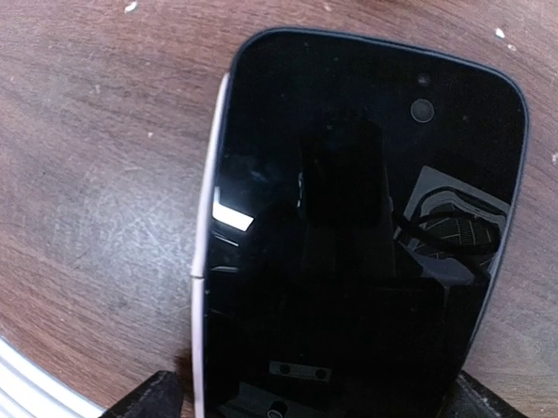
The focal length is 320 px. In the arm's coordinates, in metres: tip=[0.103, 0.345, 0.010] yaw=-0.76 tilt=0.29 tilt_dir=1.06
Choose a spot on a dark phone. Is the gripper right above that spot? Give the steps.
Dark phone: pixel (364, 234)
Where the gripper would land: (307, 393)
Gap right in the picture ~ 0.015 m
Gap up in the picture ~ 0.054 m
Picture right, in the arm's axes = (cos(yaw), sin(yaw)) = (cos(-0.76), sin(-0.76)) = (0.725, -0.689)
Picture up, in the arm's axes = (-sin(yaw), cos(yaw)) = (0.689, 0.725)
Move = gap right * picture right + gap up * picture up = 0.015 * (0.725, -0.689) + 0.054 * (0.689, 0.725) = (0.048, 0.029) m
Target = tip + move = (0.103, 0.345) + (0.048, 0.029) = (0.151, 0.374) m
Distance to move = sqrt(0.048**2 + 0.029**2) = 0.056 m
Lined up (within 0.02 m)? 0.056 >= 0.02, so no
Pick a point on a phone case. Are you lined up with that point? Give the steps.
Phone case: pixel (196, 319)
Where the gripper would land: (307, 393)
Gap right in the picture ~ -0.029 m
Gap up in the picture ~ 0.030 m
Picture right, in the arm's axes = (cos(yaw), sin(yaw)) = (cos(-0.76), sin(-0.76)) = (0.725, -0.689)
Picture up, in the arm's axes = (-sin(yaw), cos(yaw)) = (0.689, 0.725)
Move = gap right * picture right + gap up * picture up = -0.029 * (0.725, -0.689) + 0.030 * (0.689, 0.725) = (0.000, 0.042) m
Target = tip + move = (0.103, 0.345) + (0.000, 0.042) = (0.103, 0.387) m
Distance to move = sqrt(0.000**2 + 0.042**2) = 0.042 m
Lined up (within 0.02 m)? 0.042 >= 0.02, so no
